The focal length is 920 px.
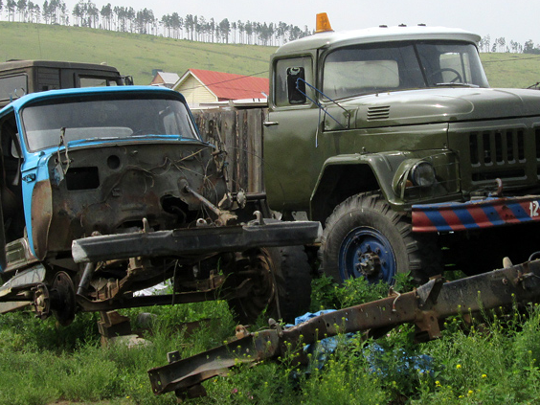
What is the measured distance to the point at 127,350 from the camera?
6817mm

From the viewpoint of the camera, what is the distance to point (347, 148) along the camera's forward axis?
8.60 meters

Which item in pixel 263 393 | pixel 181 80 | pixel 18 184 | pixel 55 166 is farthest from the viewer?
pixel 181 80

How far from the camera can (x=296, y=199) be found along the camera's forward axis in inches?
362

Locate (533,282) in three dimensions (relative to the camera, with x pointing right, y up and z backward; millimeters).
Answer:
(1644, -498, -5818)

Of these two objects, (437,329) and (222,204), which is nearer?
(437,329)

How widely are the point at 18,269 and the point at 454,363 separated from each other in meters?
4.18

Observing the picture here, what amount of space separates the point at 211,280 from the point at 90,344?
1.06 meters

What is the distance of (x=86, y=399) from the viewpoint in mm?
6120

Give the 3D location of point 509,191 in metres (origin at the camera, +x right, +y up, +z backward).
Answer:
(2.12, 0.10, -8.19)

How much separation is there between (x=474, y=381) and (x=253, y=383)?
4.20 ft

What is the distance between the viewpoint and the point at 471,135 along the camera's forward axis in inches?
309

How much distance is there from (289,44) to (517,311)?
430cm

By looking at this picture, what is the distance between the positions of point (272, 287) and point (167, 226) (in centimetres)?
104

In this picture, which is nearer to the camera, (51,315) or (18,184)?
(51,315)

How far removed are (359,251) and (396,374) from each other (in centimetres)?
255

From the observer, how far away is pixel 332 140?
8.72 metres

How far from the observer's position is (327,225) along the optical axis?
8325mm

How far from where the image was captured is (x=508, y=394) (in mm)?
5109

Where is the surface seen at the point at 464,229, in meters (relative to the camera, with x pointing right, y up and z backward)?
(1.50, -0.20, -7.15)

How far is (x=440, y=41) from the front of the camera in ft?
29.7

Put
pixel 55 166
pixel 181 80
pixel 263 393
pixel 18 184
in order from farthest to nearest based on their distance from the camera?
pixel 181 80 > pixel 18 184 > pixel 55 166 > pixel 263 393

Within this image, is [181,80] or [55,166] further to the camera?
[181,80]
